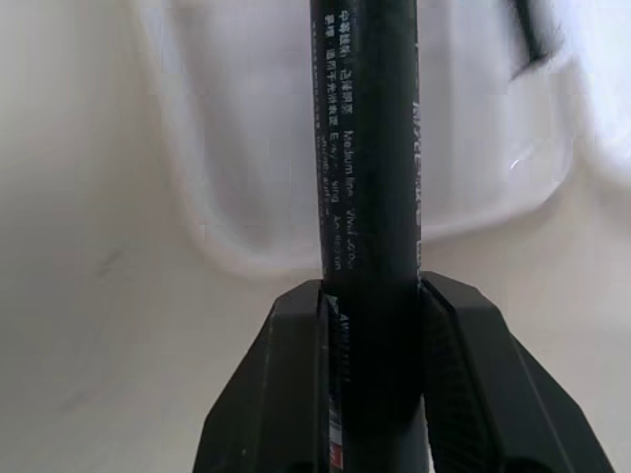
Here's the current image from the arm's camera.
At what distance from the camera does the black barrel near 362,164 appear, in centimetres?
8.5 cm.

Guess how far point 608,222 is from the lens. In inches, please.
5.7 in.

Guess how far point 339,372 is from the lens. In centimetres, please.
9.1 cm.

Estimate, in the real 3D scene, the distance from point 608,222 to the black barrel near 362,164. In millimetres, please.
95 mm.

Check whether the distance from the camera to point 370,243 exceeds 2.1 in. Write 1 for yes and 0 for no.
1

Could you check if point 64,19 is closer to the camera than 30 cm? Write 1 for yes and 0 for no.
1

